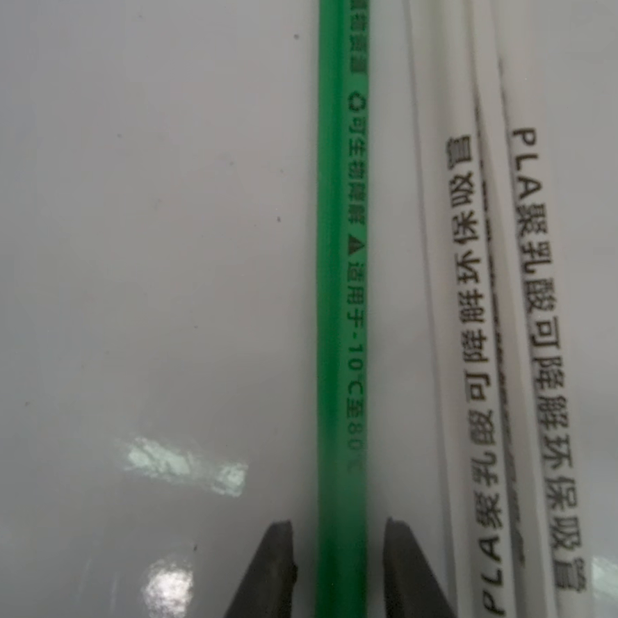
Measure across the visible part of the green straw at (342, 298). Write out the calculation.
Actual span ≈ 1.1 cm
Edge pixels: (317, 298), (367, 299)
Apparent span = √((367 - 317)² + (299 - 298)²) = 50 px
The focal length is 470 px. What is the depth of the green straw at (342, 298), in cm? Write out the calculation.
Distance from the camera = focal length · actual span / apparent span = 470 · 1.1 / 50 = 10.3 cm
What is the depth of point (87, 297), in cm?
10.0
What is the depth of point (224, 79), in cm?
10.4
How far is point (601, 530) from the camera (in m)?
0.10
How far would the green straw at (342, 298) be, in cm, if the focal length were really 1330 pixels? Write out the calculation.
Distance from the camera = focal length · actual span / apparent span = 1330 · 1.1 / 50 = 29.3 cm
